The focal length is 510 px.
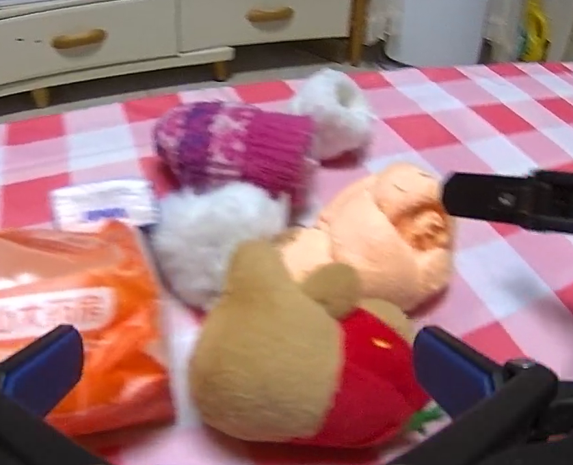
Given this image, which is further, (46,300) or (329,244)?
(329,244)

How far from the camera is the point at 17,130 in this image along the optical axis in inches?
14.46

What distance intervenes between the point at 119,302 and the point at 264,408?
0.209 ft

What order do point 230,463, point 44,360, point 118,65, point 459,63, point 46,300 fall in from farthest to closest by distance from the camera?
point 459,63 → point 118,65 → point 230,463 → point 46,300 → point 44,360

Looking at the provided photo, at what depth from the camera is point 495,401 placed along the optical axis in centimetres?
8.0

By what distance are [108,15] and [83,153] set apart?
928mm

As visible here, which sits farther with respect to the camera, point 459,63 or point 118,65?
point 459,63

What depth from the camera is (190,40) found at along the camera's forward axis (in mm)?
1242

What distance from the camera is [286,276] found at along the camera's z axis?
18.0 cm

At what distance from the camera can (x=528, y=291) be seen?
0.275m

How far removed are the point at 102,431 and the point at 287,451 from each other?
3.06 inches

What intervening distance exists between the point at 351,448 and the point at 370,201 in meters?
0.116

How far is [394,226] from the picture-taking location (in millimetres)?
238

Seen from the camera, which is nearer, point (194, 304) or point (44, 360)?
point (44, 360)

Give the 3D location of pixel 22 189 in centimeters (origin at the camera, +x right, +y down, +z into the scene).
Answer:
(-17.7, -2.8, 31.2)

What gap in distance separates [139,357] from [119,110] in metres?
0.285

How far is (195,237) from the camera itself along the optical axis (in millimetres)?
229

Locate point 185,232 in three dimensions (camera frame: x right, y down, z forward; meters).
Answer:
(-0.046, 0.000, 0.230)

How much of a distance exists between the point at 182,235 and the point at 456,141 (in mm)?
262

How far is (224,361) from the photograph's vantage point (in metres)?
0.169

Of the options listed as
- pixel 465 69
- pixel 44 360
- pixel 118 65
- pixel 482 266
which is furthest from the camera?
pixel 118 65

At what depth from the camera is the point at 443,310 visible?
0.261 m

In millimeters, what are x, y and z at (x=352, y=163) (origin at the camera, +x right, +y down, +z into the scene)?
(47, -48, 359)
